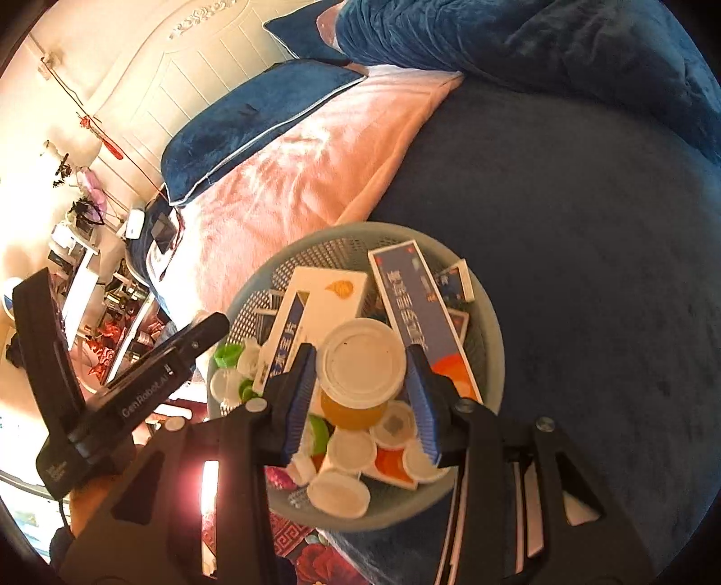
The spot at (264, 91) lies at roughly 48.2 cm from the camera.
From the spot at (447, 499) to the white lid at (362, 362) it is 14.5 cm.
The spot at (362, 326) appears at a camera distance of 11.9 cm.
Between the white lid at (362, 362) and the dark blue blanket at (585, 225), the one that comes first in depth is the white lid.
The camera sees the spot at (211, 309) at a depth of 30.4 cm.
The spot at (447, 499) sits 15.5 cm from the camera.
